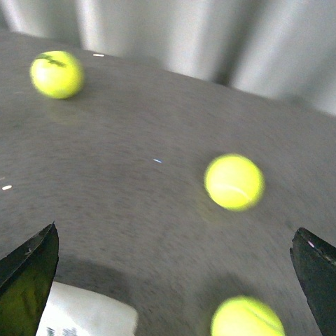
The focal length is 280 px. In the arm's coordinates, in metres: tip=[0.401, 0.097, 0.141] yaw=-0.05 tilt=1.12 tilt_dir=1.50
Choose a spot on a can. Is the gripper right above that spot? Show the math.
Can: at (88, 315)
Going straight down, the gripper lands at: (144, 315)
Offset right in the image ≈ -0.051 m
Offset up in the image ≈ -0.008 m
Image right, in the arm's axes = (cos(yaw), sin(yaw)) = (cos(-0.05), sin(-0.05)) = (0.999, -0.050)
Image up, in the arm's axes = (-sin(yaw), cos(yaw)) = (0.050, 0.999)
Move = offset right × image right + offset up × image up = -0.051 × (0.999, -0.050) + (-0.008) × (0.050, 0.999) = (-0.051, -0.005) m
New position = tip + move = (0.401, 0.097) + (-0.051, -0.005) = (0.350, 0.092) m
Distance to move = √((-0.051)² + (-0.005)²) = 0.051 m
Lined up (within 0.02 m)? 0.051 ≥ 0.02, so no
